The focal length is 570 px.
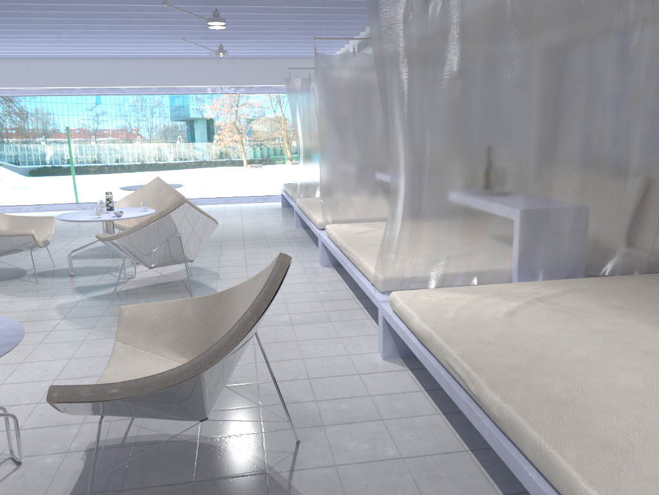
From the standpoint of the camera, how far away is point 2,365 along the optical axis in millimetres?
3069

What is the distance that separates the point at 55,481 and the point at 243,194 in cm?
991

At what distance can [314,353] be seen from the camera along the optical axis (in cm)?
313

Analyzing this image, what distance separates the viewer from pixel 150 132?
11.2 m

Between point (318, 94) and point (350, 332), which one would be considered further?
point (318, 94)

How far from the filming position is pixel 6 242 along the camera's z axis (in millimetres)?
4648

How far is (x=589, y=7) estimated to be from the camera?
2915 mm

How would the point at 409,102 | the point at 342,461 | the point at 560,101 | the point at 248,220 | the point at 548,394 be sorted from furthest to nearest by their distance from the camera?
the point at 248,220, the point at 560,101, the point at 409,102, the point at 342,461, the point at 548,394

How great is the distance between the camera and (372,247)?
394cm

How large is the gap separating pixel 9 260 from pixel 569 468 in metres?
5.81

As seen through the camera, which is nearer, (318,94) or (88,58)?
(318,94)

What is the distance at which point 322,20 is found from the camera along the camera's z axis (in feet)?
21.6

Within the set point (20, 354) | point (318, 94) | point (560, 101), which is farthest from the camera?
point (318, 94)

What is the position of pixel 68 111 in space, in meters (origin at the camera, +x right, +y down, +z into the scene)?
(-4.97, -2.58, 10.88)

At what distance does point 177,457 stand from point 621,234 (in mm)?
2601

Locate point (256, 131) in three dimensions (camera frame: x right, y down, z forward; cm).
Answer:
(-147, -233, 1151)

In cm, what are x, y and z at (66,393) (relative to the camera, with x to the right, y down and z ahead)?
(-77, 42, 166)

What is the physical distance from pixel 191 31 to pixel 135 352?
6029 millimetres

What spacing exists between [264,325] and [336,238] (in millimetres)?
1081

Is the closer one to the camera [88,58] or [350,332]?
[350,332]

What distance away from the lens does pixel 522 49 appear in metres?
2.85

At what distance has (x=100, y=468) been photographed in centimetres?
209

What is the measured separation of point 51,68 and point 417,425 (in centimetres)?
901
